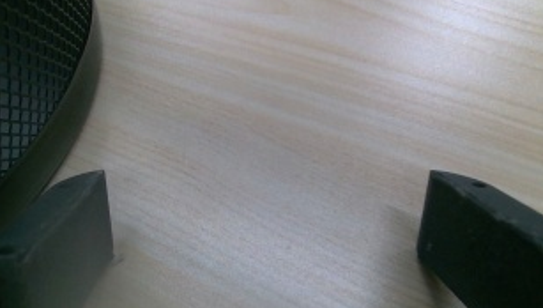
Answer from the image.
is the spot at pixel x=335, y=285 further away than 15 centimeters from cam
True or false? False
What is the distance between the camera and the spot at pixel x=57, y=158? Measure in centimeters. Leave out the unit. 11.2
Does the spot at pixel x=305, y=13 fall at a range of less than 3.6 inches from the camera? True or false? False
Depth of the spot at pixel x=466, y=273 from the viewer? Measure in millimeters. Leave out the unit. 81
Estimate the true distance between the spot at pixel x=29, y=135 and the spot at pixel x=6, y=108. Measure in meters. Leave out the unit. 0.011
